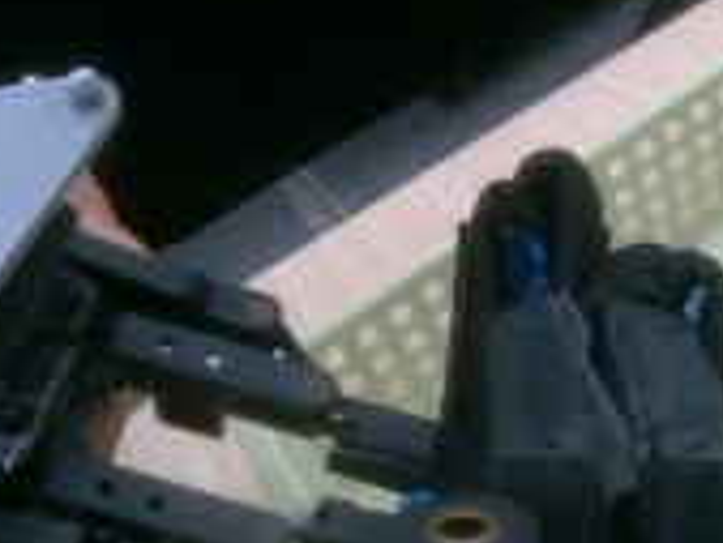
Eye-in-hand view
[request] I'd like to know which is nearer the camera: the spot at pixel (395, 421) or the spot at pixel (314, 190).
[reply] The spot at pixel (395, 421)
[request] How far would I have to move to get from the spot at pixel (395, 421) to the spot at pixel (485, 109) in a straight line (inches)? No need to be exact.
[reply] 56 in
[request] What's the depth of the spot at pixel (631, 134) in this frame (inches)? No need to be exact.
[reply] 14 in
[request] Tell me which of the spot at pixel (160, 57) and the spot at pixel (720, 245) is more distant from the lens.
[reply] The spot at pixel (160, 57)
